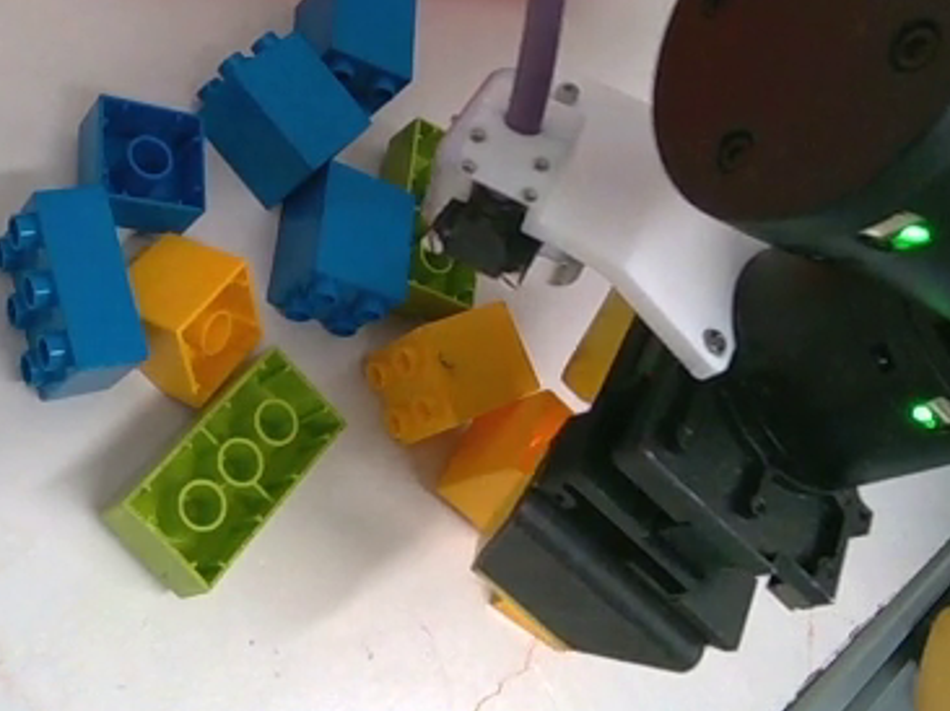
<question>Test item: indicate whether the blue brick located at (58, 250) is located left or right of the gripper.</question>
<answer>It's left for the blue brick located at (58, 250).</answer>
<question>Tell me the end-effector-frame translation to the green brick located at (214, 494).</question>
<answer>You'd move 4.9 cm to the left, 9.2 cm down and 14.7 cm forward.</answer>
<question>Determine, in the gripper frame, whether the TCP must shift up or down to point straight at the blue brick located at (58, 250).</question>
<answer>In the tool frame, the vertical direction toward the blue brick located at (58, 250) is down.</answer>
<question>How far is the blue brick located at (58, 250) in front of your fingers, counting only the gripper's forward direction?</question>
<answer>That'd be 16.2 cm.</answer>
